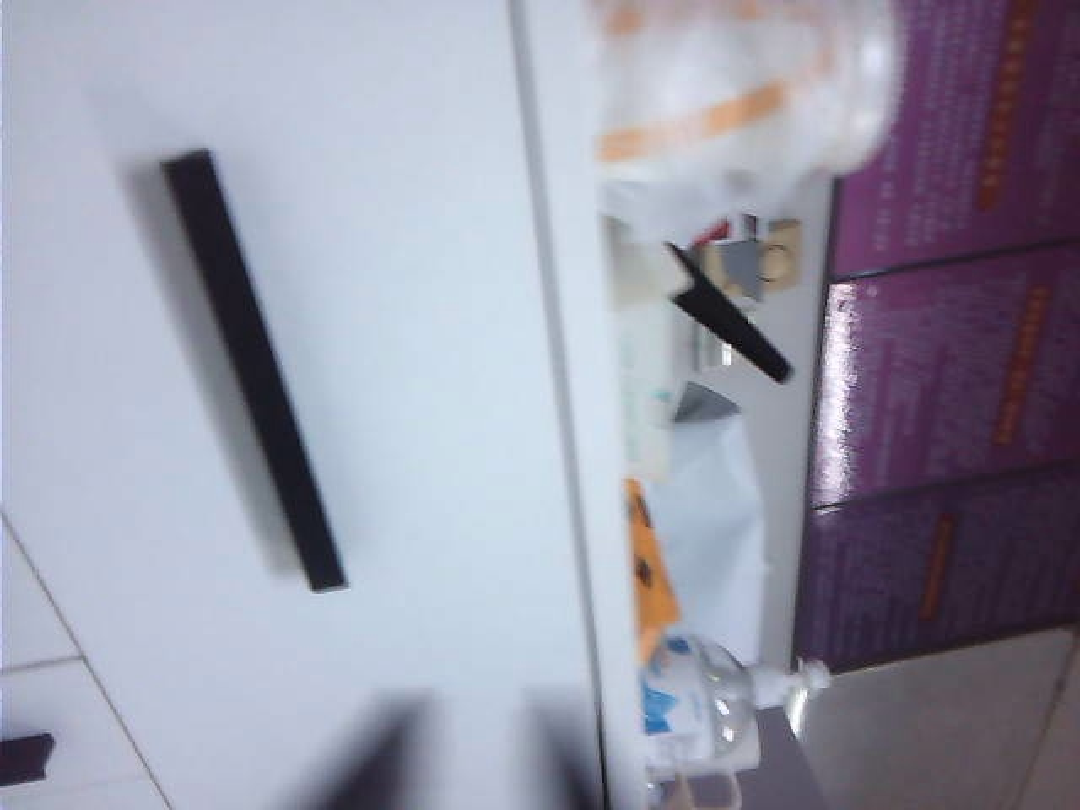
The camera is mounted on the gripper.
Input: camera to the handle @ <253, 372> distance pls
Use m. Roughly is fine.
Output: 0.23
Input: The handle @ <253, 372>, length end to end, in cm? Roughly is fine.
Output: 15
